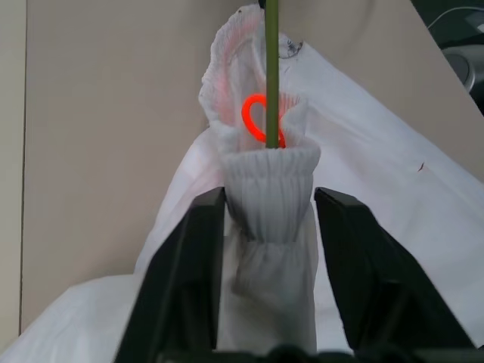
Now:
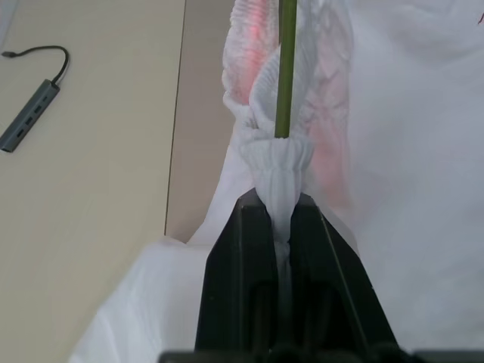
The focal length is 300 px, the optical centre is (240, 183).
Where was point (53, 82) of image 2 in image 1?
out of view
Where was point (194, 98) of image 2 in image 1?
[42, 145]
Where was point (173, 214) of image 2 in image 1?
[25, 290]
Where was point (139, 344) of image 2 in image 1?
out of view
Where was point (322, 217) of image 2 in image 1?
on the gripper
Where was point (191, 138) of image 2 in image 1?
[41, 194]
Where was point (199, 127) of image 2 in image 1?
[50, 179]
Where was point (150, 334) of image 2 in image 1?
out of view
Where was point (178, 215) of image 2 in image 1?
[31, 291]
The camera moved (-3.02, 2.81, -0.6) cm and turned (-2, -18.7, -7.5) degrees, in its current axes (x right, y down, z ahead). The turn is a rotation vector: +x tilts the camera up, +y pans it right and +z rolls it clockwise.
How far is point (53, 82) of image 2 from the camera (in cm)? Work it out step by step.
Match in image 1: out of view, so can't triangulate
Depth ≈ 42.6 cm
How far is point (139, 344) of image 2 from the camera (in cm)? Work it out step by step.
Match in image 1: out of view, so can't triangulate
Depth ≈ 20.3 cm
